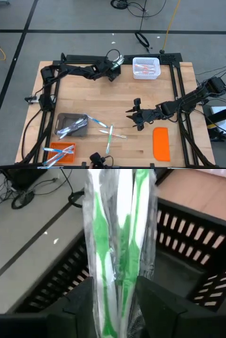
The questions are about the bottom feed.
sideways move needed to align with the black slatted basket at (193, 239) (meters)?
Looks like 0.064 meters right.
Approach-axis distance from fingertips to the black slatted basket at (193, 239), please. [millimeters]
Roughly 22 millimeters.
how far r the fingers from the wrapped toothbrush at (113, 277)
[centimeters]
My estimate: 0.4 centimeters.
